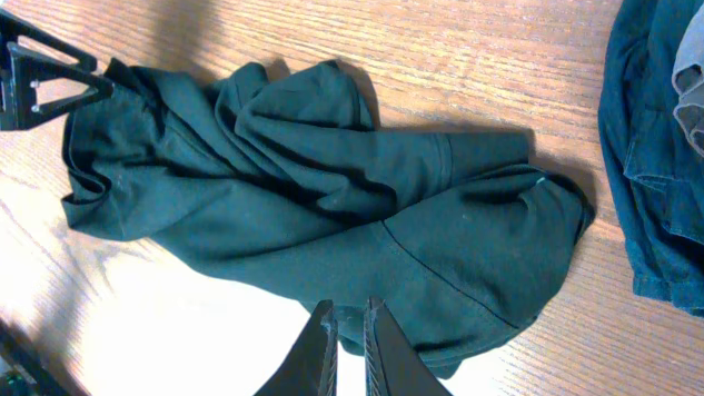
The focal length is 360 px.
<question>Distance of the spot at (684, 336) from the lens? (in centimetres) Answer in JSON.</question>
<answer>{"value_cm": 22.7}</answer>
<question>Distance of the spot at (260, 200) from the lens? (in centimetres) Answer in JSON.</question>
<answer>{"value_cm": 32.2}</answer>
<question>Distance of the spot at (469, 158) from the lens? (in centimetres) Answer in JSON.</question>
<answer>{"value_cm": 27.3}</answer>
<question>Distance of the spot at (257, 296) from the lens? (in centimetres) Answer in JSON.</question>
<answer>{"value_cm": 35.0}</answer>
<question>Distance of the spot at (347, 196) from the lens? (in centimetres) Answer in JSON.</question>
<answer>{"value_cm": 30.1}</answer>
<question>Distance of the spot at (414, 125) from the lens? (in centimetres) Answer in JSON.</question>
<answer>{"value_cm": 30.4}</answer>
